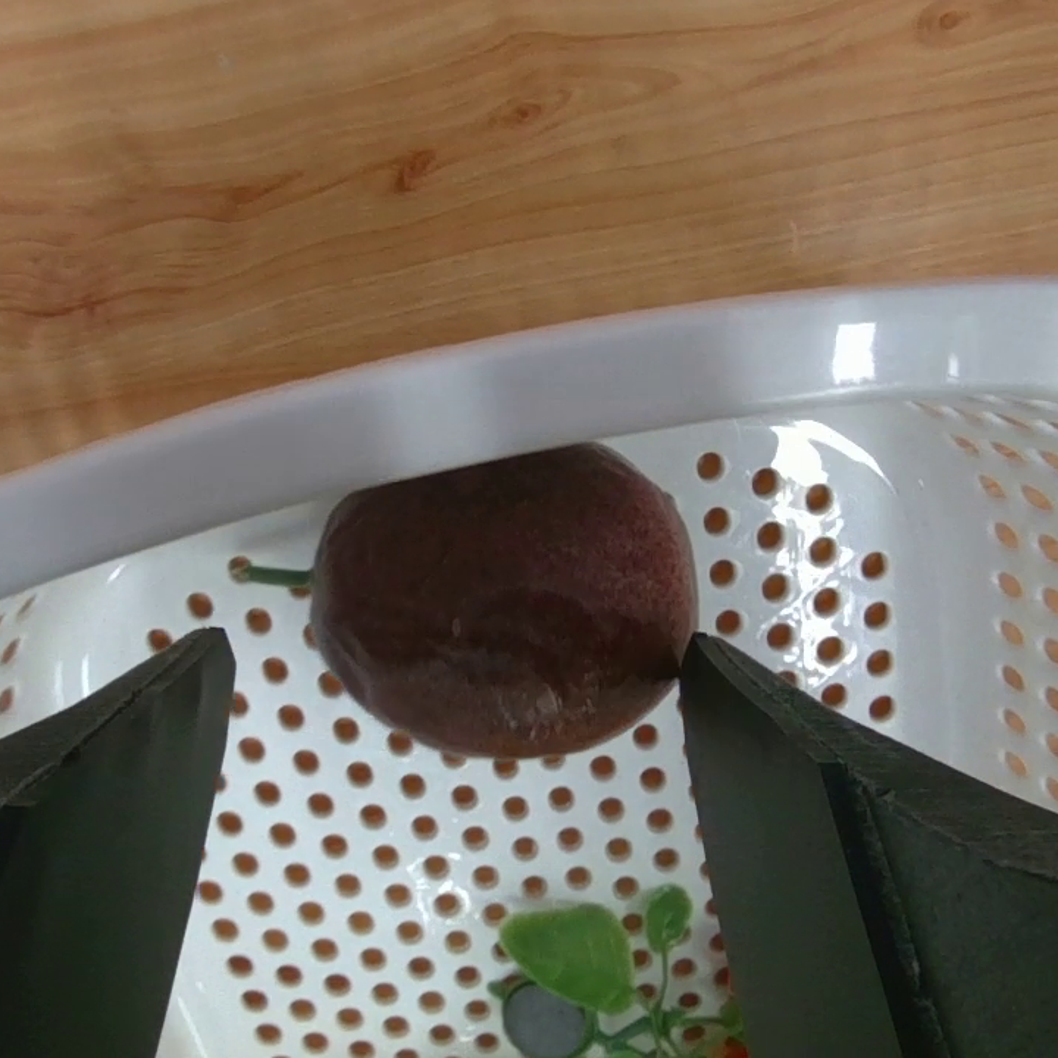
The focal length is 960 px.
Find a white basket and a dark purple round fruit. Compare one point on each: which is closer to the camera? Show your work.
White basket: at (1026, 482), depth ≈ 17.2 cm
Dark purple round fruit: at (503, 575), depth ≈ 14.3 cm
Comparison: 14.3 < 17.2
Closer to the camera: dark purple round fruit
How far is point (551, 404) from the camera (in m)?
0.106
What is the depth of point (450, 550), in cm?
14.4
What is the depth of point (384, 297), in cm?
18.1
